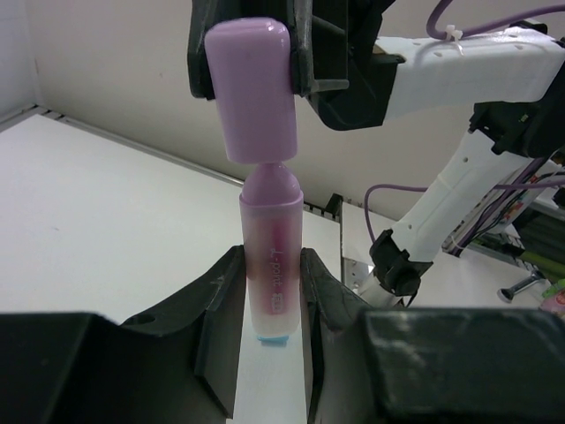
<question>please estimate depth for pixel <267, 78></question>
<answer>96 millimetres</answer>
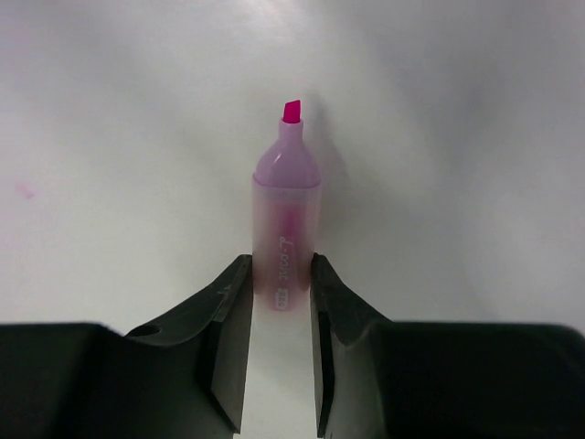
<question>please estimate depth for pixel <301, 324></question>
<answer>183 millimetres</answer>
